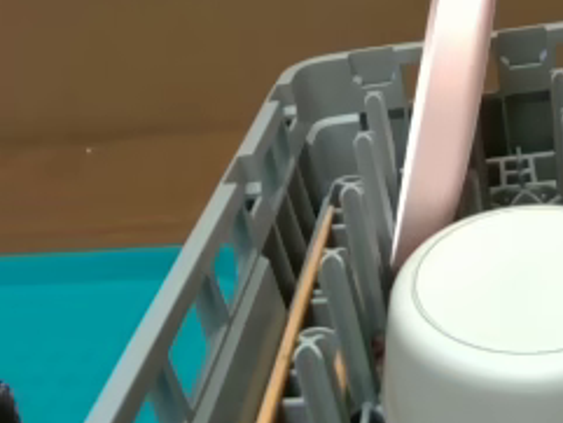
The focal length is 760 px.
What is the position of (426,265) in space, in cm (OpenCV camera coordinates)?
(5.2, 1.9, 27.0)

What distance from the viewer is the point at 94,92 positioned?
0.718 metres

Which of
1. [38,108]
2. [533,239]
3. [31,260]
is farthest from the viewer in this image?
[38,108]

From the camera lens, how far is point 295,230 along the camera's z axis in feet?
1.396

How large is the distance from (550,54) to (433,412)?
0.285 m

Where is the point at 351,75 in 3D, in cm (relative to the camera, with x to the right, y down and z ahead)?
(4.6, -8.7, 48.0)

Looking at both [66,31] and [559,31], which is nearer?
[559,31]

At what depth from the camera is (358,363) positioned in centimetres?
33.3

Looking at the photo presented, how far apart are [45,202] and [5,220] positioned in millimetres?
33

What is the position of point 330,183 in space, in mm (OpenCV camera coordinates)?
(33, -18, 486)

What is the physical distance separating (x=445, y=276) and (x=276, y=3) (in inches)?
16.08

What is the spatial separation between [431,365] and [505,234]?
0.061 m

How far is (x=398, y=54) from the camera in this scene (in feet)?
1.540

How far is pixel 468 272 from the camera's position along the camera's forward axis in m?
0.259

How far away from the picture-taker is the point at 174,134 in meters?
0.710

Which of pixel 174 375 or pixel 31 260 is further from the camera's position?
pixel 31 260

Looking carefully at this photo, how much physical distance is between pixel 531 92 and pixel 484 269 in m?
0.237

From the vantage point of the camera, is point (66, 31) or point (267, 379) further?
point (66, 31)

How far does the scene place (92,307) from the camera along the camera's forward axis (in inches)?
19.06

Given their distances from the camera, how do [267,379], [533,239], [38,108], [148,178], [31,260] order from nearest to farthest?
[533,239] < [267,379] < [31,260] < [148,178] < [38,108]

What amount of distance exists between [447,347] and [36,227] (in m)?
0.446

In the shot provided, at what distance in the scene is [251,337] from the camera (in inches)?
13.81

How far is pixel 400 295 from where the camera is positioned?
0.864ft
